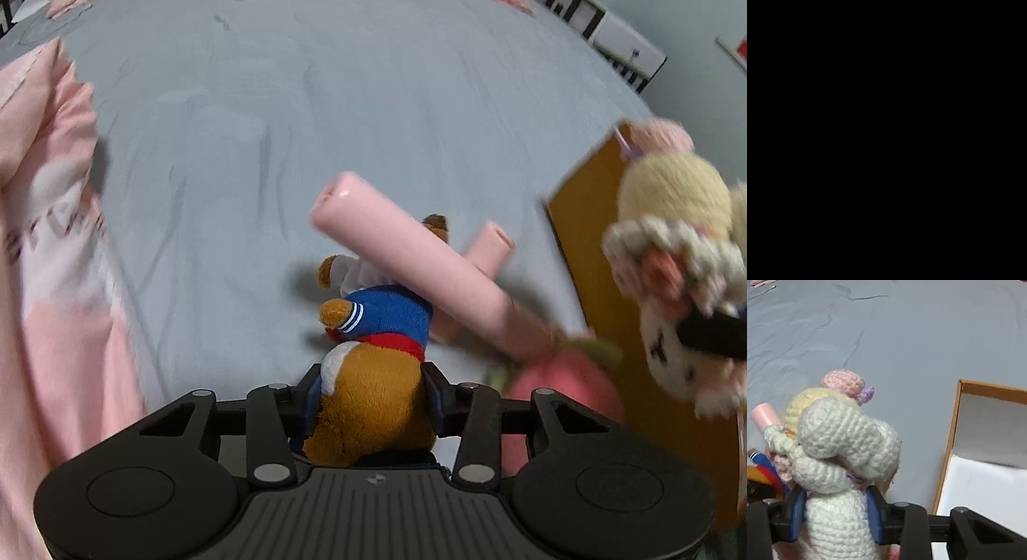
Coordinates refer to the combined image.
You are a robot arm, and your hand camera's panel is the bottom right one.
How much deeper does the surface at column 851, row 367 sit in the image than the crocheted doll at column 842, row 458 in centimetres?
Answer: Measured from the camera, the surface at column 851, row 367 sits behind the crocheted doll at column 842, row 458 by 33.5 centimeters.
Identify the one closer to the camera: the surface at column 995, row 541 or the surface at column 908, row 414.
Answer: Weighing the surface at column 995, row 541 against the surface at column 908, row 414 for camera distance, the nearer is the surface at column 995, row 541.
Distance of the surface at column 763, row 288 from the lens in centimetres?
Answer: From the viewpoint of this photo, the surface at column 763, row 288 is 85.9 centimeters away.
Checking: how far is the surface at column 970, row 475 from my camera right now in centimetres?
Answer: The surface at column 970, row 475 lies at roughly 29.2 centimeters from the camera.
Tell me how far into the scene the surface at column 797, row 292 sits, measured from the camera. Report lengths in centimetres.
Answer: The depth at the surface at column 797, row 292 is 76.6 centimeters.
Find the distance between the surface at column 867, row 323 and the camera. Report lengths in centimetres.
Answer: The camera sees the surface at column 867, row 323 at a depth of 56.1 centimeters.
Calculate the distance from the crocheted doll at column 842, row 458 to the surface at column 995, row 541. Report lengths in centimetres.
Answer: The real-world distance between the crocheted doll at column 842, row 458 and the surface at column 995, row 541 is approximately 7.5 centimeters.
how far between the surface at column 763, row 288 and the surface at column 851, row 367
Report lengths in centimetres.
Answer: The direct distance between the surface at column 763, row 288 and the surface at column 851, row 367 works out to 69.1 centimeters.
